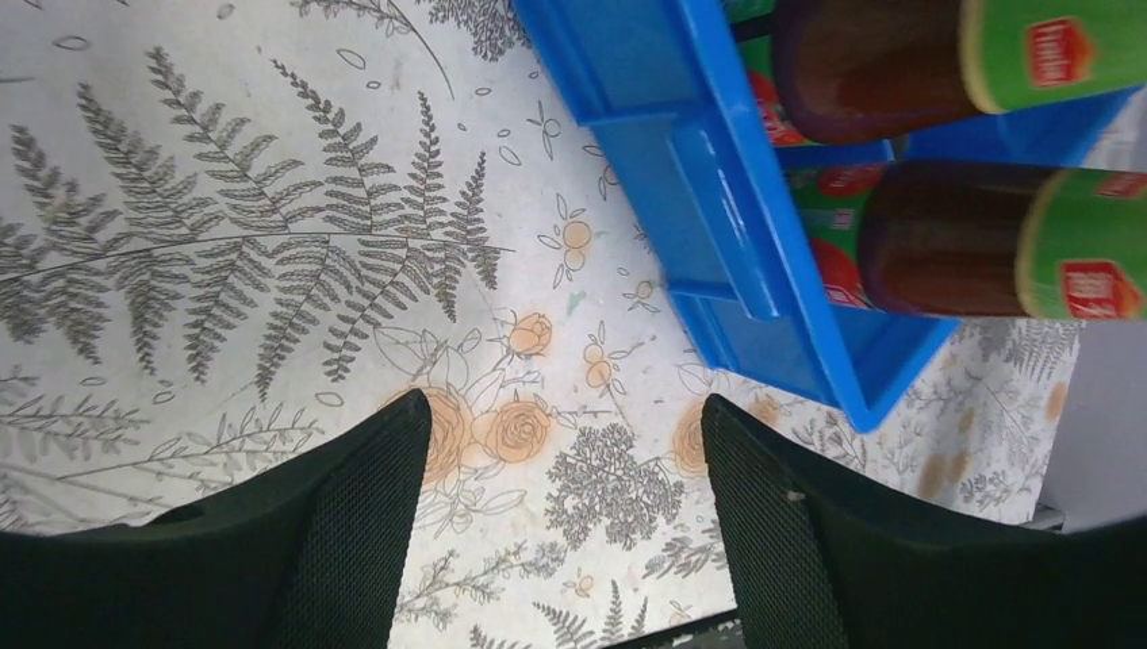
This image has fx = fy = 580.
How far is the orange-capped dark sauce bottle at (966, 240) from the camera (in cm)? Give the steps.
Physical size ~ 4.6 cm
Edge pixels: (965, 316), (969, 163)
Size in the image = sqrt((969 - 965)**2 + (316 - 163)**2) = 153 px
Distance from the camera = focal length * physical size / size in the image = 580 * 4.6 / 153 = 17.4 cm
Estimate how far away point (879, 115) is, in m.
0.145
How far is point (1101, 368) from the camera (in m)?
0.596
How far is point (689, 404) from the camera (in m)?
0.285
